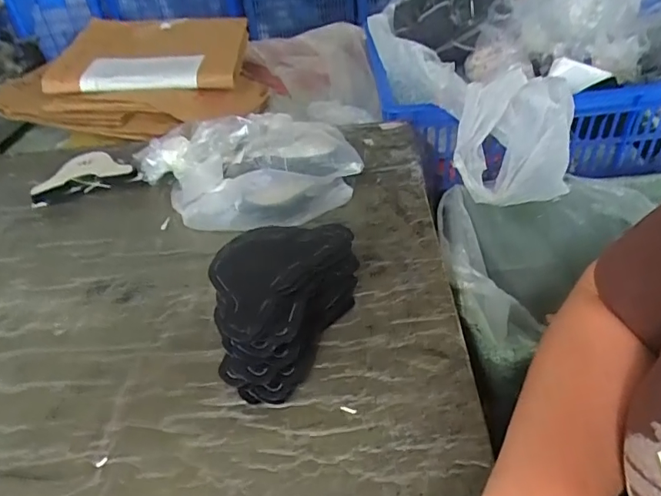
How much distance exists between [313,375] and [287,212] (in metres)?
0.23

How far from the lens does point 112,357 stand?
482 mm

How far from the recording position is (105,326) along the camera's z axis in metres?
0.51

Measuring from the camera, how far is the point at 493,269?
0.90 m

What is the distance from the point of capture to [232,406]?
422 mm

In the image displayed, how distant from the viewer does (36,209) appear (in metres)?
0.67

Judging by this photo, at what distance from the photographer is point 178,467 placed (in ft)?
1.26

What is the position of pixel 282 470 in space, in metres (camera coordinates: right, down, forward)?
(-0.035, 0.165, 0.373)

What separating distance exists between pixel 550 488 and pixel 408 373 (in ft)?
0.53

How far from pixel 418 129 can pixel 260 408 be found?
0.53 m

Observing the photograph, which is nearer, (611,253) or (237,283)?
(611,253)

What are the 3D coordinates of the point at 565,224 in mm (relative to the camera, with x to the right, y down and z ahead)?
(386, -39, 826)

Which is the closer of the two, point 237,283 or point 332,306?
point 237,283

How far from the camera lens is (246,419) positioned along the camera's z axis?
1.344ft

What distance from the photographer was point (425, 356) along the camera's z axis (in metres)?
0.43

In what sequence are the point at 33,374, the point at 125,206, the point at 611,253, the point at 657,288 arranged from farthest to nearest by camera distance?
the point at 125,206
the point at 33,374
the point at 611,253
the point at 657,288

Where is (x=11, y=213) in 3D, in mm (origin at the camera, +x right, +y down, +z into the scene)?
(-428, -46, 673)

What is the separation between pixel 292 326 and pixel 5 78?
93.5cm

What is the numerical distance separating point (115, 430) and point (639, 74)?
2.966 ft

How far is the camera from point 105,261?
58.6cm

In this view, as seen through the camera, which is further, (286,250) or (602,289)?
(286,250)

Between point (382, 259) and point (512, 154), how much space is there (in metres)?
0.28

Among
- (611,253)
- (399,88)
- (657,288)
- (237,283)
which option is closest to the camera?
(657,288)
